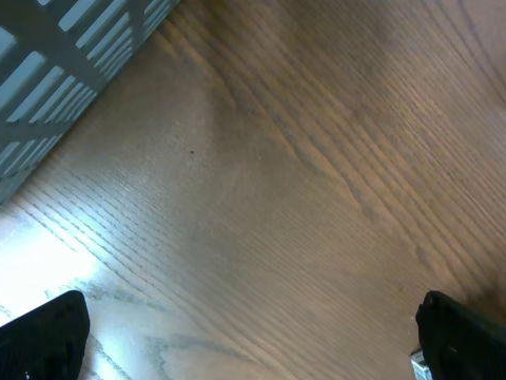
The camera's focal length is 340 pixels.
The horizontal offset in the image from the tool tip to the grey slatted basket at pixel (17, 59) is 3 inches left.
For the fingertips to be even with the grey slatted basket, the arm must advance 2 inches.
